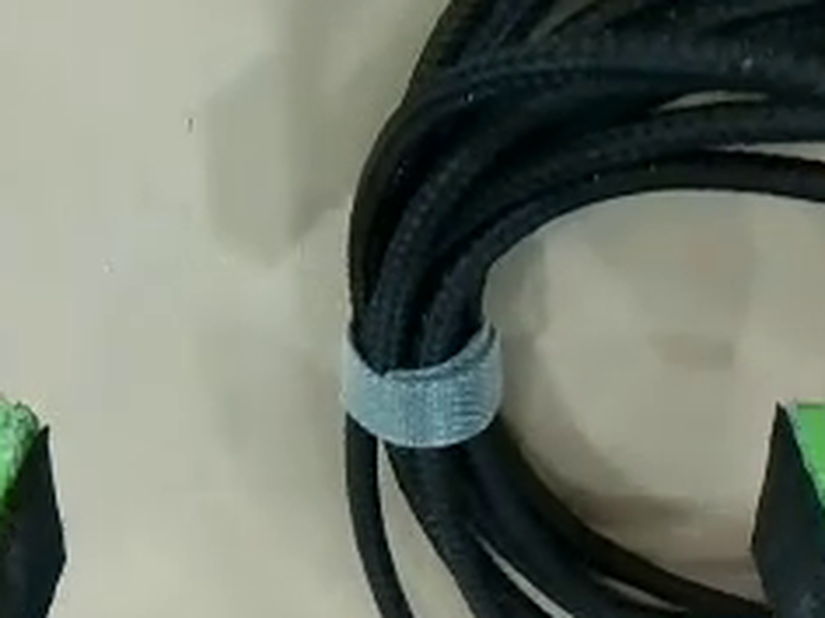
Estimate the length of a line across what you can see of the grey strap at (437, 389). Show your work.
Actual size ≈ 1.9 cm
Edges: (343, 399), (500, 383)
Size in pixels = sqrt((500 - 343)^2 + (399 - 383)^2) = 158 px
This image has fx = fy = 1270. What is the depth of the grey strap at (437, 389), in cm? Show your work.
Depth = focal length * actual size / size in pixels = 1270 * 1.9 / 158 = 15.3 cm
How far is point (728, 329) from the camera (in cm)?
15.5
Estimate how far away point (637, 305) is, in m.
0.157
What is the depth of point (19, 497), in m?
0.123
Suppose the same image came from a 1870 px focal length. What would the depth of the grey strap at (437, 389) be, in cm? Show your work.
Depth = focal length * actual size / size in pixels = 1870 * 1.9 / 158 = 22.5 cm
